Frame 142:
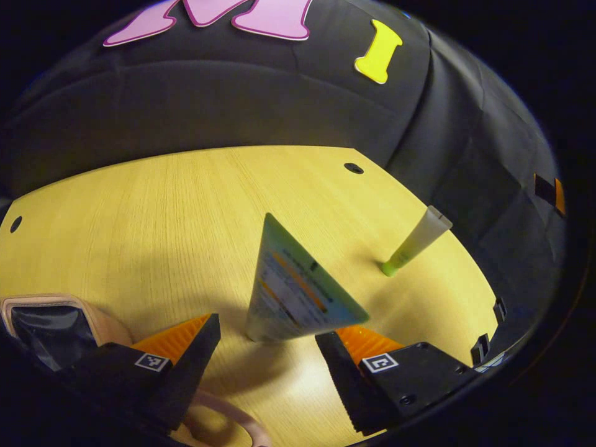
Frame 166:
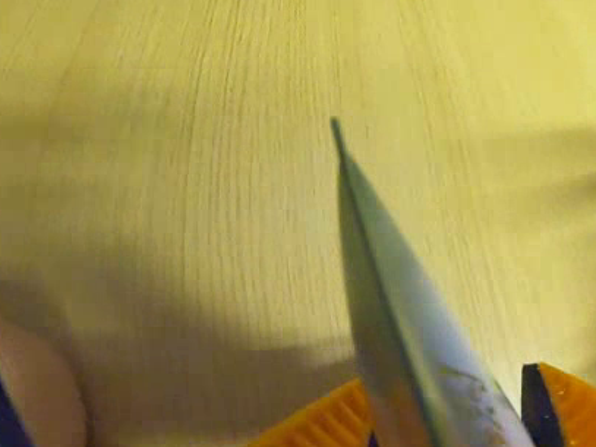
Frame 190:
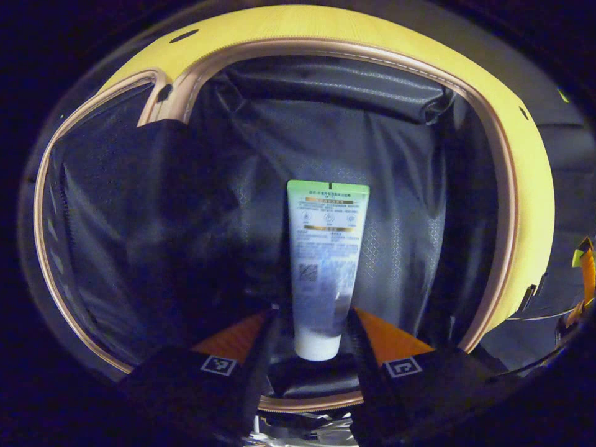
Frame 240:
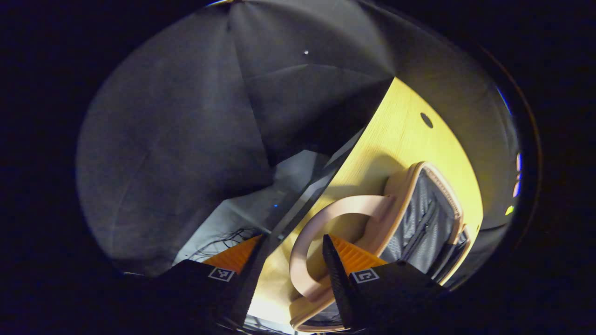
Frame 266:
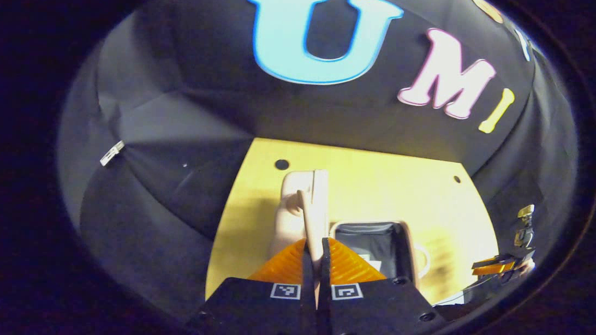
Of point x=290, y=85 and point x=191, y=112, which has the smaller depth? point x=290, y=85
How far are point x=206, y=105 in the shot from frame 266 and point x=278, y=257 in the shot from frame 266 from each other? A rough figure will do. 0.61m
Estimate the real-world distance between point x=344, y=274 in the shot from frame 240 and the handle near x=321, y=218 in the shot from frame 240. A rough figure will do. 0.07m
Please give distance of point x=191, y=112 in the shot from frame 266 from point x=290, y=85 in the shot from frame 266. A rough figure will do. 0.40m
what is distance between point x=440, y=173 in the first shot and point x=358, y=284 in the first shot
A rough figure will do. 0.66m
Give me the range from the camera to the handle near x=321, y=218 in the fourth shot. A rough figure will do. 0.13m
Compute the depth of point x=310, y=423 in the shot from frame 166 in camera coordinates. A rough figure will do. 0.11m
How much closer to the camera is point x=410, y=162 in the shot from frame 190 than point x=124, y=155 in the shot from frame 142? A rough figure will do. 0.13m
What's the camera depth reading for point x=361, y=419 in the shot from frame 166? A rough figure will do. 0.11m
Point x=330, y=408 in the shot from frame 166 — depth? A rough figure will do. 0.12m
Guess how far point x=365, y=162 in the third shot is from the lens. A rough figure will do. 0.13m
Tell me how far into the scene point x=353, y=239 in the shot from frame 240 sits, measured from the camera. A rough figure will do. 0.16m
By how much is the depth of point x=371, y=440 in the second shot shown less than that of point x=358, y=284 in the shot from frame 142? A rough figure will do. 0.14m
